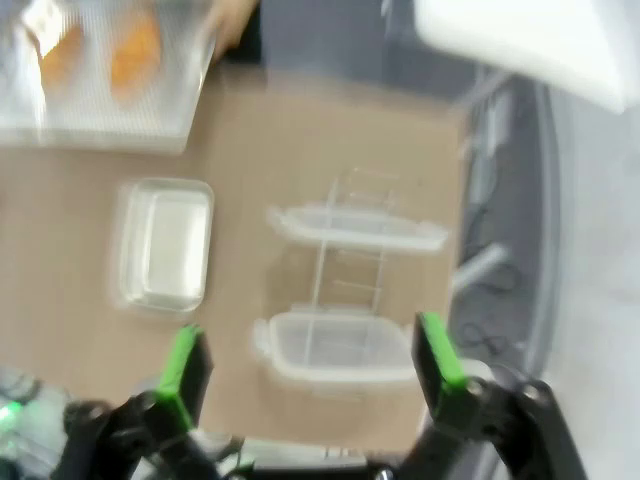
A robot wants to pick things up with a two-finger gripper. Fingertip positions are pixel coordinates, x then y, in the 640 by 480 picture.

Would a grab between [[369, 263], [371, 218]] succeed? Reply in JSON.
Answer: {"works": true}

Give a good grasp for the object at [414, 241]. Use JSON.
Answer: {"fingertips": [[378, 255], [379, 227]]}

